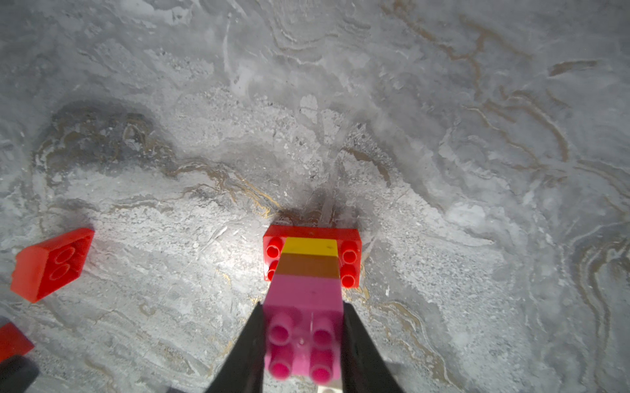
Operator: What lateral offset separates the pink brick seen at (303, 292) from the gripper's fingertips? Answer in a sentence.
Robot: Compared with the fingertips, the pink brick seen at (303, 292) sits off to the side by 0.2 cm left.
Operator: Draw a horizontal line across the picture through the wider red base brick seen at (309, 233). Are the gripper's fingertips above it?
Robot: No.
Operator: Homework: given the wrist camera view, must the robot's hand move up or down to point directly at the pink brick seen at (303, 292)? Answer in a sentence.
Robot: To point straight at the pink brick seen at (303, 292), the robot's hand shifts in its camera picture up.
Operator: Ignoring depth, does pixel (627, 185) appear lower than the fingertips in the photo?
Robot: No.
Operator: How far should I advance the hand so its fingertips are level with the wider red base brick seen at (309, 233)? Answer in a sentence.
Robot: The approach depth from the fingertips to the wider red base brick seen at (309, 233) is about 5.8 cm.
